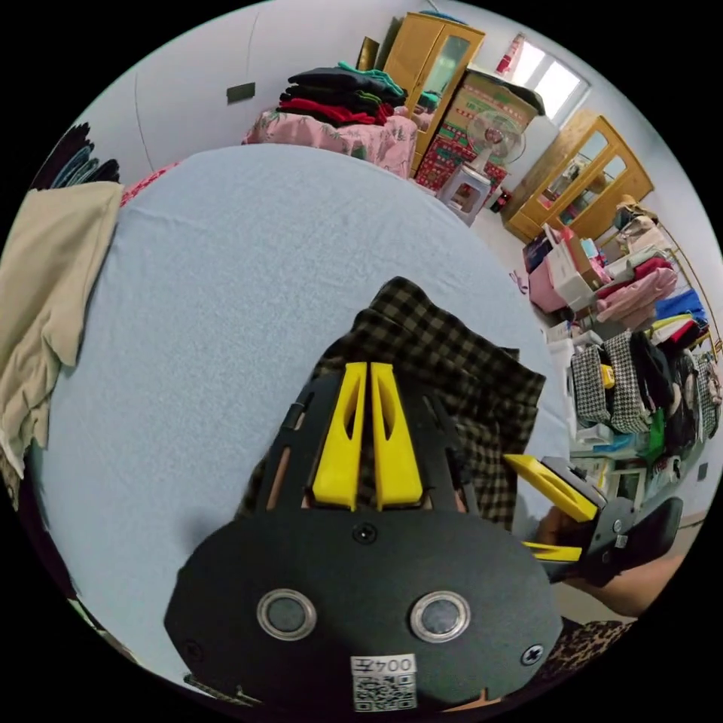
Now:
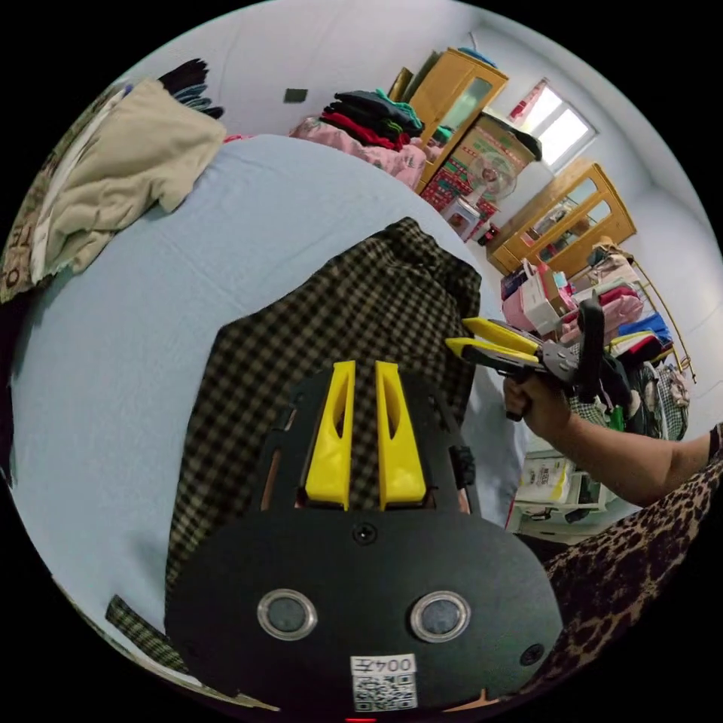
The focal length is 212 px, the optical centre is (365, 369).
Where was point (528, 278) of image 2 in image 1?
[553, 247]
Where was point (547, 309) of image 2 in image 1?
[579, 284]
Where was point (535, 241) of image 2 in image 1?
[552, 202]
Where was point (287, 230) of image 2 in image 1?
[187, 349]
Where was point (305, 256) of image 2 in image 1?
[216, 403]
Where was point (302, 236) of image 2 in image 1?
[208, 357]
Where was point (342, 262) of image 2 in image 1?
moved
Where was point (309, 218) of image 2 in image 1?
[219, 305]
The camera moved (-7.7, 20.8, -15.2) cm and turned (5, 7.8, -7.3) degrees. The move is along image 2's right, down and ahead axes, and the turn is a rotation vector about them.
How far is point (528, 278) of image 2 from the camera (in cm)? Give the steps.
Match in image 1: (553, 247)
Lens distortion: too large to triangulate
Depth ≈ 203.1 cm
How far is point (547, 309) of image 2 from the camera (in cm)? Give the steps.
Match in image 1: (579, 284)
Lens distortion: too large to triangulate
Depth ≈ 166.9 cm
